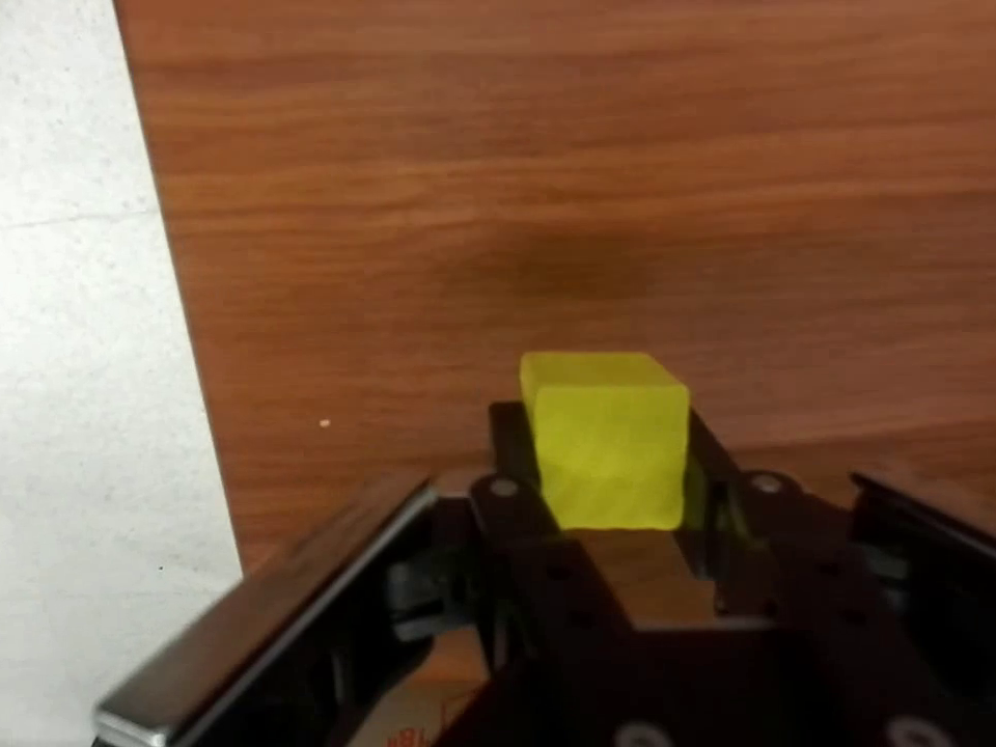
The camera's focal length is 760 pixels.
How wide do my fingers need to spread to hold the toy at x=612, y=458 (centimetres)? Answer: 2.9cm
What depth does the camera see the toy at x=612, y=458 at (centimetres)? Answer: 14.3cm
